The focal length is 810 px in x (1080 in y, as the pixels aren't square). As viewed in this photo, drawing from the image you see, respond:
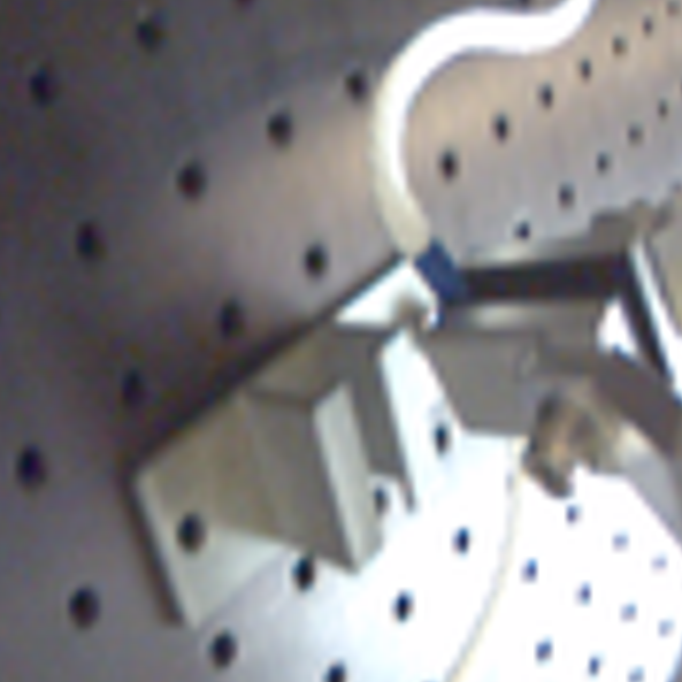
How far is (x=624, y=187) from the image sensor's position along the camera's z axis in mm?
276

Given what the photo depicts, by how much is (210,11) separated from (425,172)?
2.72 inches

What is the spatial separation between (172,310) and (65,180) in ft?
0.101

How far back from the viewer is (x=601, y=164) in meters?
0.270

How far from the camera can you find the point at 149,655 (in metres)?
0.164

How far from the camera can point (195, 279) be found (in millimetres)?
168

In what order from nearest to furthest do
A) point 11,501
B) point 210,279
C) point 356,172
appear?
1. point 11,501
2. point 210,279
3. point 356,172

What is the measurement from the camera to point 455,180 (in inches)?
8.59

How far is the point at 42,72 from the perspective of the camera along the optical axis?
0.486 feet

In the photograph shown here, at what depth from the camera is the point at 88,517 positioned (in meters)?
0.154

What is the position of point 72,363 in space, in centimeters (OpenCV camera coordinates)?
(-5.2, 0.3, 15.1)

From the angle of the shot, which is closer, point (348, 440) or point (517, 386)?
point (517, 386)

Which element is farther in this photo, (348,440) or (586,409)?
(348,440)

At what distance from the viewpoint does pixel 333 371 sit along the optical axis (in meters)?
0.169

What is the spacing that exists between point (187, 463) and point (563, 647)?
158 mm

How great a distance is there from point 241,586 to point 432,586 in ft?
0.208

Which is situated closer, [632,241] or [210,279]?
[632,241]

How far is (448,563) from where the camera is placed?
8.74 inches

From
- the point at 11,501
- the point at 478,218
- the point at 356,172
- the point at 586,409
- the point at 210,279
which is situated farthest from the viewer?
the point at 478,218

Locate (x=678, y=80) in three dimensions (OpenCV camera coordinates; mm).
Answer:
(138, -79, 303)

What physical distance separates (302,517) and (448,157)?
0.299 feet

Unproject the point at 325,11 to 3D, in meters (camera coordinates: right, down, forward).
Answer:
(-0.003, -0.059, 0.187)

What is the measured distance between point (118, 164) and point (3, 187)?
2.4 cm
